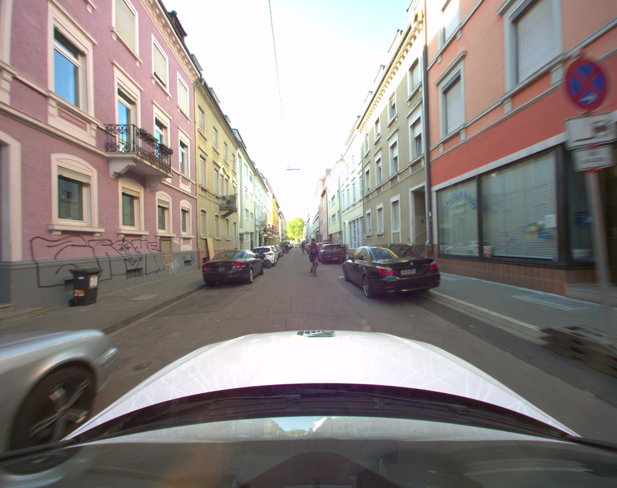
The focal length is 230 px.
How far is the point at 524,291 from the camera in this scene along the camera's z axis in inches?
224

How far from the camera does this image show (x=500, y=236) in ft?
22.6

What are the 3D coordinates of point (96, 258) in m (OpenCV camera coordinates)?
(-6.42, 0.47, 6.84)

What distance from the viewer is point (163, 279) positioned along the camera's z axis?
994 cm

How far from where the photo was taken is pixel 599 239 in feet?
17.0

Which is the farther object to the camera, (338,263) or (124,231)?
(338,263)

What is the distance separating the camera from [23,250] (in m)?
5.07

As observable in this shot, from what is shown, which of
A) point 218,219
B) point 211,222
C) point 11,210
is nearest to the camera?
point 11,210

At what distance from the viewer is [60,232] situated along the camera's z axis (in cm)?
580

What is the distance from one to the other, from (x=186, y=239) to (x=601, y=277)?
15397 millimetres

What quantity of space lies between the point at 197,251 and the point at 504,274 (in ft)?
47.3

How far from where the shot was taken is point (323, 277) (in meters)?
10.3

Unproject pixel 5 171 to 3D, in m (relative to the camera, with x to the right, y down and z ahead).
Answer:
(-6.59, -1.50, 4.95)

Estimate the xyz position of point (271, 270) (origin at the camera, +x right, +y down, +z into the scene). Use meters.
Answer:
(-2.40, 1.60, 13.49)

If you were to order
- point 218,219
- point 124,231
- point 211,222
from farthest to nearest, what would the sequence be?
point 218,219, point 211,222, point 124,231

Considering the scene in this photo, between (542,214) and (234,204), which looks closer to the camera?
(542,214)

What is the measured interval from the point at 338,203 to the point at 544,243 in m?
26.2

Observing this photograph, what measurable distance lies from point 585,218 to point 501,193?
191 centimetres

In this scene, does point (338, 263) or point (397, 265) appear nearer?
point (397, 265)

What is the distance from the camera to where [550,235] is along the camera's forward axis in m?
5.52

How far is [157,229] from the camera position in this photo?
1000 centimetres

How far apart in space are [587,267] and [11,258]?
495 inches

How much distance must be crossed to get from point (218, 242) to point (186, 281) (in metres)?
8.59
